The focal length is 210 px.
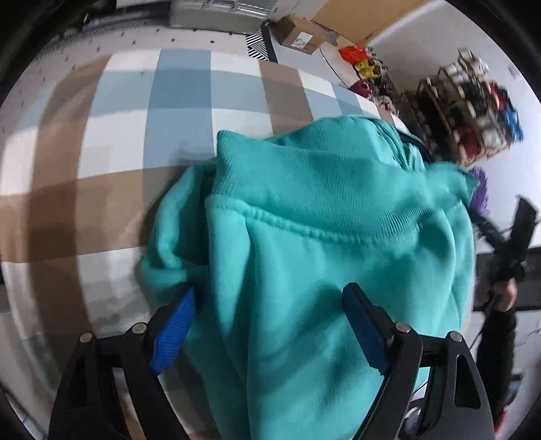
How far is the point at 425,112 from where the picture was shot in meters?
0.883

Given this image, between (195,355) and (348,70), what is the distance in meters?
1.489

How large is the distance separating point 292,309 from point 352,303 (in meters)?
0.031

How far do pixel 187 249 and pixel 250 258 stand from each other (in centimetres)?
3.9

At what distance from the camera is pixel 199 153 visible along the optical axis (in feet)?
0.448

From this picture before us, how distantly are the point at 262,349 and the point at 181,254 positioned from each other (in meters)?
0.068

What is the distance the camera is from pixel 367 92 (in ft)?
2.564

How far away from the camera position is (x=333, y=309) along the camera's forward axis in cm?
10.4

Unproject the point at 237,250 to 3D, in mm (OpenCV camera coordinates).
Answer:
(-16, 10, 98)

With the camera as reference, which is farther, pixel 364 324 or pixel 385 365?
pixel 364 324

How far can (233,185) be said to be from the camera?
99 millimetres

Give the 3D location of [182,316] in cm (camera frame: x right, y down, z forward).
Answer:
(-4.2, 4.1, 8.8)

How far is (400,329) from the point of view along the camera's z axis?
0.214ft

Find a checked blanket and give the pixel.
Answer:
(145, 112)

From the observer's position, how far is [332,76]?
866 millimetres

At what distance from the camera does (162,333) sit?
67 millimetres

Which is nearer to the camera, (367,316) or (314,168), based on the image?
(367,316)

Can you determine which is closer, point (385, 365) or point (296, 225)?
point (385, 365)
